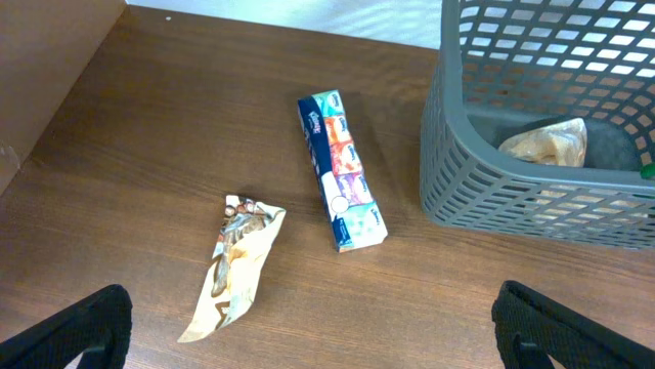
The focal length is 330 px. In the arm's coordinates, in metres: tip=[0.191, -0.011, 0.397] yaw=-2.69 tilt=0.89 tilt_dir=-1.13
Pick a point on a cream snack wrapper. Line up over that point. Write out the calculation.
Cream snack wrapper: pixel (253, 219)
Going straight down, the gripper lands at: (321, 331)
Error right in the image ≈ -0.101 m
Error up in the image ≈ 0.146 m
Image right, in the arm's axes = (cos(yaw), sin(yaw)) = (cos(-2.69), sin(-2.69)) = (-0.900, -0.436)
Image up, in the arm's axes = (-sin(yaw), cos(yaw)) = (0.436, -0.900)
Move = error right × image right + error up × image up = -0.101 × (-0.900, -0.436) + 0.146 × (0.436, -0.900) = (0.155, -0.087) m
Goal = tip + move = (0.191, -0.011) + (0.155, -0.087) = (0.346, -0.098) m
Length of the move = √(0.155² + (-0.087)²) = 0.178 m
Lined up to begin with (within 0.02 m)? 0.178 ≥ 0.02, so no
